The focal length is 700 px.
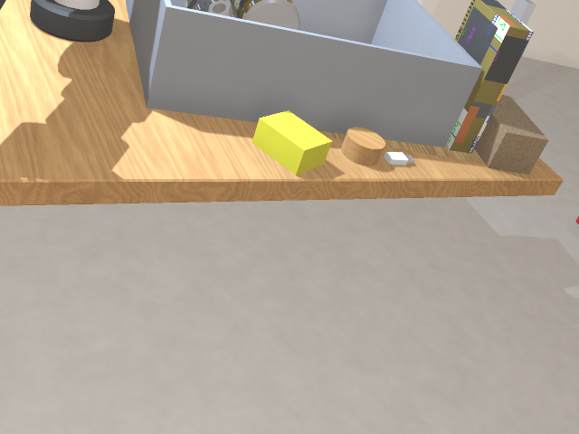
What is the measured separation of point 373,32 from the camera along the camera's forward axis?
3.718ft

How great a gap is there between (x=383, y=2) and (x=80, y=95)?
54.4 centimetres

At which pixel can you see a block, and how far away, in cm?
(291, 142), 75.7 cm

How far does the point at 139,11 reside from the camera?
34.79 inches

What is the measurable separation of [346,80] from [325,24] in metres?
0.307

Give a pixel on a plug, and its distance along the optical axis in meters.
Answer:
(398, 158), 0.851 meters

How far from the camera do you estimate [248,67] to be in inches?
31.07

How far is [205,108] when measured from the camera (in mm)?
808

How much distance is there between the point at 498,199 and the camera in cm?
255.5

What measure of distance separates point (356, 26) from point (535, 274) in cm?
137.8

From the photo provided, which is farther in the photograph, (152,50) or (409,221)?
(409,221)

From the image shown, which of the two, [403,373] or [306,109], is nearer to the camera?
[306,109]

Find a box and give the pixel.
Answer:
(497, 61)

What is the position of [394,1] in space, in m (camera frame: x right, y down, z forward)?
(0.165, -0.337, 1.081)

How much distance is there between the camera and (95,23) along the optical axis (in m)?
0.863

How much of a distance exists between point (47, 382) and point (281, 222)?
0.848m

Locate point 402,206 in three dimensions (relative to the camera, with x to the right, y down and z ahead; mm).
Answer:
(376, -35, 2309)

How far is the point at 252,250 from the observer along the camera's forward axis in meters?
1.893

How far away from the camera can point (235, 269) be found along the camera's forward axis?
1.810 m

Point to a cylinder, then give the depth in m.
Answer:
[363,146], 0.816 m
